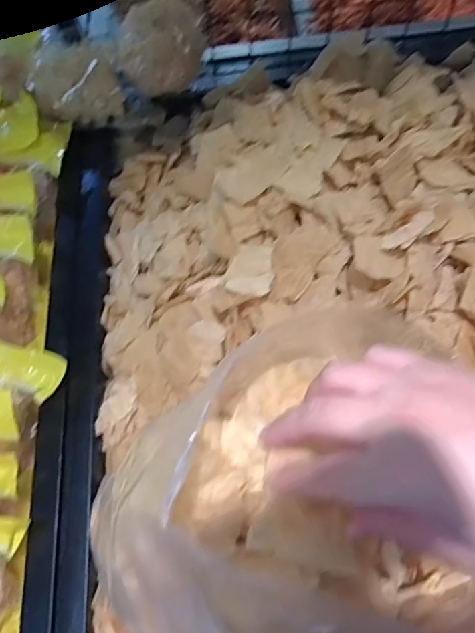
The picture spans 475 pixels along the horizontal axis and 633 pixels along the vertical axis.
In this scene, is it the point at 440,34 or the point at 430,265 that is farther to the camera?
the point at 440,34

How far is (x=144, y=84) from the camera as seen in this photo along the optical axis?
0.674 m

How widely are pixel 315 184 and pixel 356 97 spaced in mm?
137

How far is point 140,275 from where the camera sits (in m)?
0.575

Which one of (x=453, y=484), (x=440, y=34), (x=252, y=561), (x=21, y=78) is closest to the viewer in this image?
(x=453, y=484)

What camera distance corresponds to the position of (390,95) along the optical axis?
0.552m

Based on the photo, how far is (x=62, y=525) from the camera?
44.6 cm

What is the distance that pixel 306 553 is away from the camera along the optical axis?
24.0 cm

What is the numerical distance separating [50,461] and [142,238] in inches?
11.14

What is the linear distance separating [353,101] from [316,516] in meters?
0.469

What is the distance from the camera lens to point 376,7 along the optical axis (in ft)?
2.536

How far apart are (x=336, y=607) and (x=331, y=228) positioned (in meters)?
0.337

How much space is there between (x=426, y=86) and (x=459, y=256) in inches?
8.55

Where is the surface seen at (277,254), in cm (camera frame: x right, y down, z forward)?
(4.2, -6.5, 46.8)

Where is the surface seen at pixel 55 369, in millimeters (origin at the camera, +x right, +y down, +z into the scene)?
(-204, 60, 506)

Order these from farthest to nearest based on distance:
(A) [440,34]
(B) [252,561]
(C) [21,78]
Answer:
(A) [440,34]
(C) [21,78]
(B) [252,561]

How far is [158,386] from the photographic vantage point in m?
0.489

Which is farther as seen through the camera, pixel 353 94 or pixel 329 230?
pixel 353 94

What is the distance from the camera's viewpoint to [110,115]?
673 millimetres

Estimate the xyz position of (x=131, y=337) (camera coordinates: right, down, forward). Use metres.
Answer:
(-0.126, 0.025, 0.536)

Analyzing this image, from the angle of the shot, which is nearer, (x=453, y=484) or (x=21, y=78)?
(x=453, y=484)

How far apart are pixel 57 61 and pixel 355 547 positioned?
2.243 feet

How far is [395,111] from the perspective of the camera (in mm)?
536
